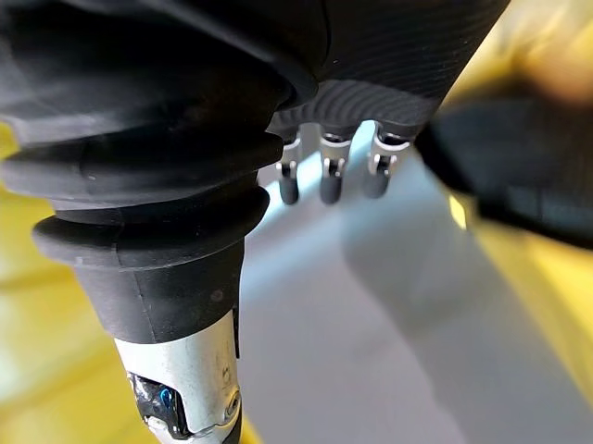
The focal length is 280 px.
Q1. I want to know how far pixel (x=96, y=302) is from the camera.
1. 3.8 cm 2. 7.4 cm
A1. 2

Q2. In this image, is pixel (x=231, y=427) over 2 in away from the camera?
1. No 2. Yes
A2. 2

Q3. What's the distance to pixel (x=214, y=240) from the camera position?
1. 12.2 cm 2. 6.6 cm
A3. 2

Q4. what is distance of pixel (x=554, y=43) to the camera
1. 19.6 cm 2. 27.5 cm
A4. 1

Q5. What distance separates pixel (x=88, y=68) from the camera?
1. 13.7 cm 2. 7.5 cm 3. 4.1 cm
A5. 3

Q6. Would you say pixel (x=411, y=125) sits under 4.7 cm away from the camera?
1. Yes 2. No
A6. 2

